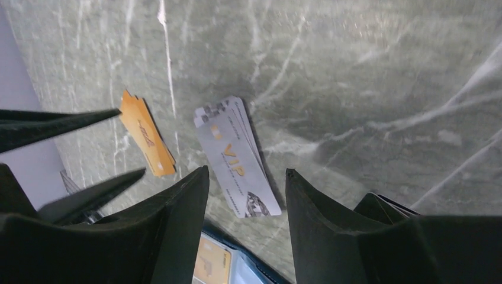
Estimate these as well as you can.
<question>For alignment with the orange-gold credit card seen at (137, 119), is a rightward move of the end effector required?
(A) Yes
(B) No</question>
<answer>(B)</answer>
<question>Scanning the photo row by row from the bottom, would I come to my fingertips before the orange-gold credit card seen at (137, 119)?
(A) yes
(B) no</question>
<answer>(A)</answer>
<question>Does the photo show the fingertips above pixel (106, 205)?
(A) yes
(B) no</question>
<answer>(A)</answer>
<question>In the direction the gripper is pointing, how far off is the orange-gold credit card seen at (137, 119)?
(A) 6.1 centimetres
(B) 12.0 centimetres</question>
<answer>(B)</answer>
